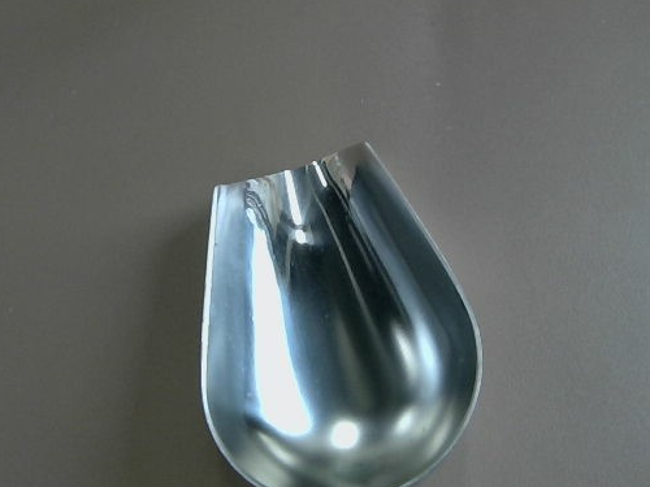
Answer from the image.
- Which has more distance from the camera: the spot at pixel (68, 98) or the spot at pixel (14, 390)? Use a full sentence.
- For the spot at pixel (14, 390) versus the spot at pixel (68, 98), the deeper object is the spot at pixel (68, 98).
- How far back from the lens is the spot at pixel (388, 266)? A rough figure will do. Use a full sentence.
- Seen from the camera, the spot at pixel (388, 266) lies at a depth of 232 mm.
- What distance separates the spot at pixel (642, 208) from the camera? A rough figure will do. Tell me briefly.
- The depth of the spot at pixel (642, 208) is 242 mm.
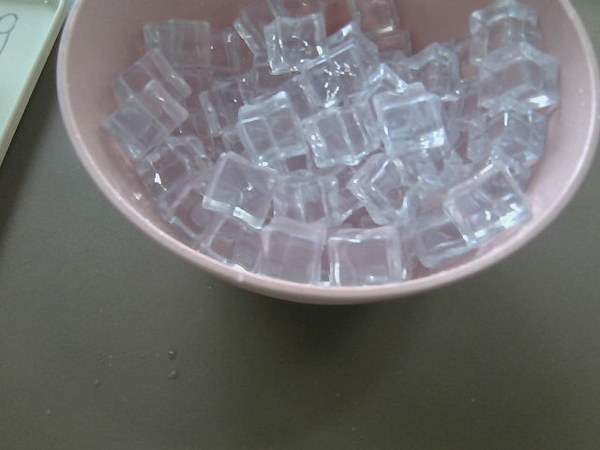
- Which has more distance from the camera: the spot at pixel (558, 163) or the spot at pixel (484, 322)? Use a full sentence.
- For the spot at pixel (484, 322) versus the spot at pixel (558, 163), the deeper object is the spot at pixel (484, 322).
- How far back from the lens is the spot at pixel (303, 236)? A rough figure will do. Use a full sentence.
- Seen from the camera, the spot at pixel (303, 236) lies at a depth of 164 mm.
- What distance separates the spot at pixel (349, 247) from the camera? A rough figure will do. Tell me briefly.
- The depth of the spot at pixel (349, 247) is 160 mm.
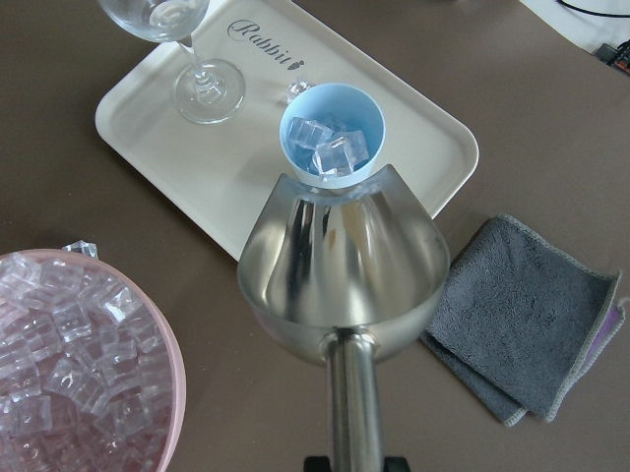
- How far back from the lens is the spot at pixel (86, 304)? A rough figure will do. Use a full sentence.
- Seen from the camera, the spot at pixel (86, 304) lies at a depth of 319 mm.
- What distance separates the spot at pixel (538, 187) from the camera? A rough figure will do. Tell me briefly.
- The depth of the spot at pixel (538, 187) is 395 mm.
